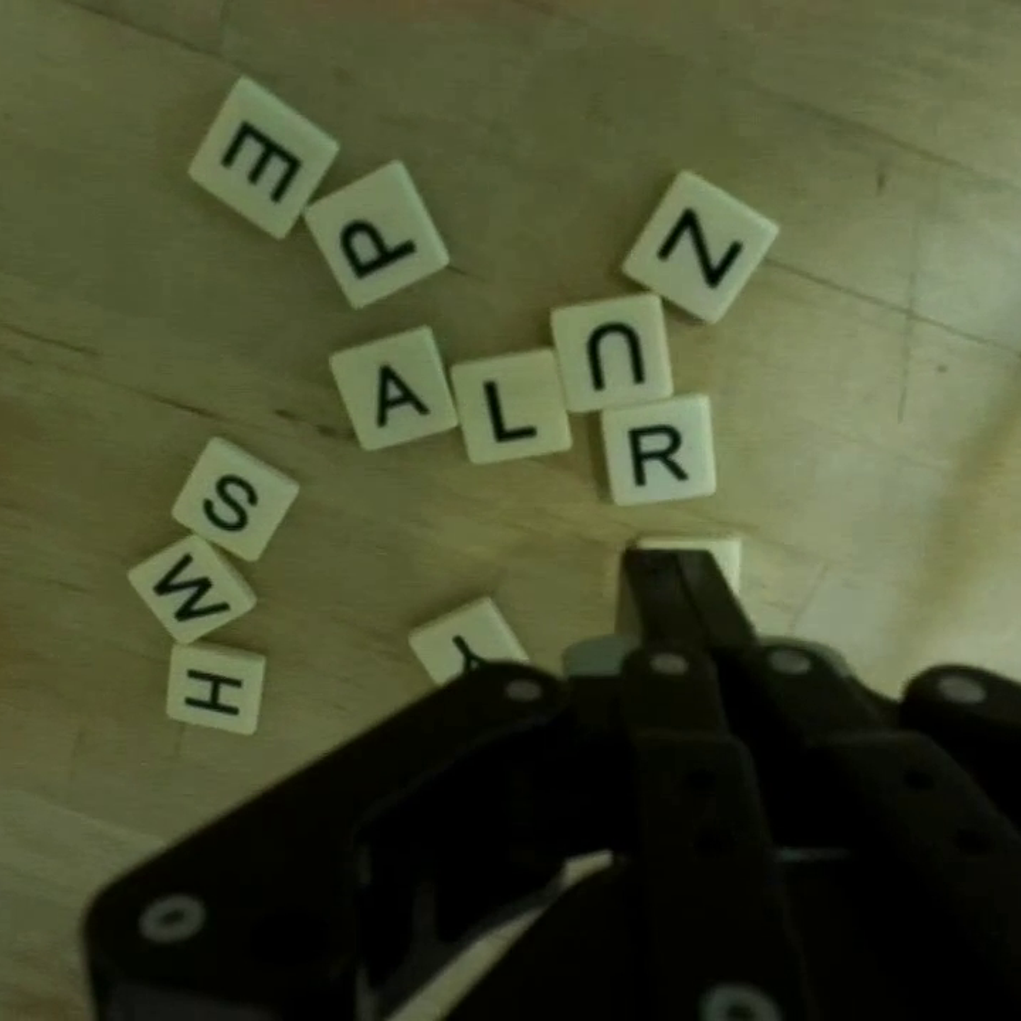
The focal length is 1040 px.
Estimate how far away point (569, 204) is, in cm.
17.1
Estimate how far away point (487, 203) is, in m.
0.173
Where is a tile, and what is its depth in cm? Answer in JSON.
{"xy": [702, 246], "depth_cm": 16.8}
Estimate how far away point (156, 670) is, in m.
0.217
